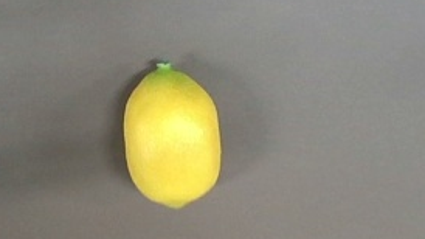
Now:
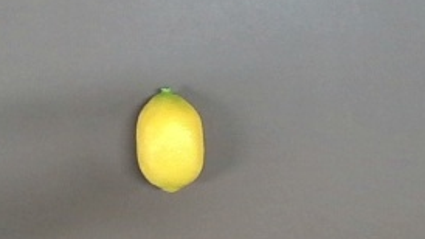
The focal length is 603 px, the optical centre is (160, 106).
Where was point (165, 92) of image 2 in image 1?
[163, 69]
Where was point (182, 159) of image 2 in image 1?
[191, 167]
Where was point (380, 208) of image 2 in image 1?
out of view
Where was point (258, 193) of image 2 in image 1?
[291, 194]
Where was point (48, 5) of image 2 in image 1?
out of view
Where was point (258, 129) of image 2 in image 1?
[292, 111]
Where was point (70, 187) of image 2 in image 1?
[37, 195]
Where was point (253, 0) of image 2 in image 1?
out of view
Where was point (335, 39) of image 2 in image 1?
out of view
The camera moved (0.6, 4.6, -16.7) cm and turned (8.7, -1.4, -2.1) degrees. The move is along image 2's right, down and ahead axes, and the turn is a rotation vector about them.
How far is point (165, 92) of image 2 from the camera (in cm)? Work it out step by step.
Match in image 1: (163, 69)
Lens distortion: small
With the camera's turn undone = (163, 69) rotated by (-8.7, 1.4, 2.1) degrees = (177, 161)
Disparity in y = 161 - 92 = 69 px
Pixels from centre = 161 - 106 = 55 px
Depth = (focal length * move down - pixels from centre * move ahead) / disparity = (603 * 4.6 - 55 * (-16.7)) / 69 = (2773.8 - (-918.5)) / 69 = 3692.3 / 69 = 53.5 cm
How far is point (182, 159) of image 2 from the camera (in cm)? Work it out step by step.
Match in image 1: (191, 167)
Lens distortion: small
With the camera's turn undone = (191, 167) rotated by (-8.7, 1.4, 2.1) degrees = (203, 263)
Disparity in y = 263 - 159 = 104 px
Pixels from centre = 263 - 106 = 157 px
Depth = (focal length * move down - pixels from centre * move ahead) / disparity = (603 * 4.6 - 157 * (-16.7)) / 104 = (2773.8 - (-2621.9)) / 104 = 5395.7 / 104 = 51.9 cm
